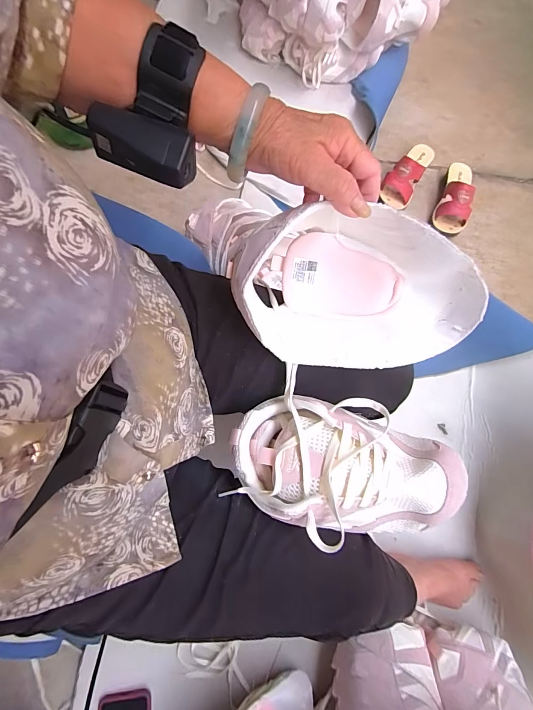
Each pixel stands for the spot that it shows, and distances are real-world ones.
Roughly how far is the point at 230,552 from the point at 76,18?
39.4cm

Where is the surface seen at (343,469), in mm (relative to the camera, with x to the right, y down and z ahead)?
(71, 105, 315)

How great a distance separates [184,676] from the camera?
591mm

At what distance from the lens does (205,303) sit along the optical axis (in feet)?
1.169

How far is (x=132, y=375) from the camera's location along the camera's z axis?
24.1 cm

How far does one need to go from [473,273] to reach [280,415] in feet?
0.740

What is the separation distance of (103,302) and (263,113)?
0.176m

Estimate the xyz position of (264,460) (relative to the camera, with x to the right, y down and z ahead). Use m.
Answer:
(-0.002, 0.100, 0.326)

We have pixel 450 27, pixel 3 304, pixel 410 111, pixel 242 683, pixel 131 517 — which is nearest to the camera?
pixel 3 304

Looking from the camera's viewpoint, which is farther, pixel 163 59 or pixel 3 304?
pixel 163 59

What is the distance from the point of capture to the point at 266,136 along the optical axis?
0.238 meters

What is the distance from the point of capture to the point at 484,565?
675mm

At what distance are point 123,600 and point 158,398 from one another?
0.549ft

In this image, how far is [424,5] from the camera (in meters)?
0.889

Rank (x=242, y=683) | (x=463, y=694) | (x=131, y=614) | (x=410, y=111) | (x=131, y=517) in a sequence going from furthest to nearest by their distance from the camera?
(x=410, y=111) > (x=242, y=683) > (x=463, y=694) > (x=131, y=614) > (x=131, y=517)

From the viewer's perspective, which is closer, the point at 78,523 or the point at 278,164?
the point at 78,523

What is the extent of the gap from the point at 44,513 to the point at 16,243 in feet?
0.565

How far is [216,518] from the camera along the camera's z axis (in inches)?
12.79

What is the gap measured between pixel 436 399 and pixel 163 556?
2.285ft

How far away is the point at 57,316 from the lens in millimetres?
145

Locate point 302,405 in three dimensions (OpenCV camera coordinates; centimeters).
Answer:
(3.6, 5.0, 33.6)

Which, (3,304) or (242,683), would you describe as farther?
(242,683)

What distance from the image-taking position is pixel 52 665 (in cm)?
60.5
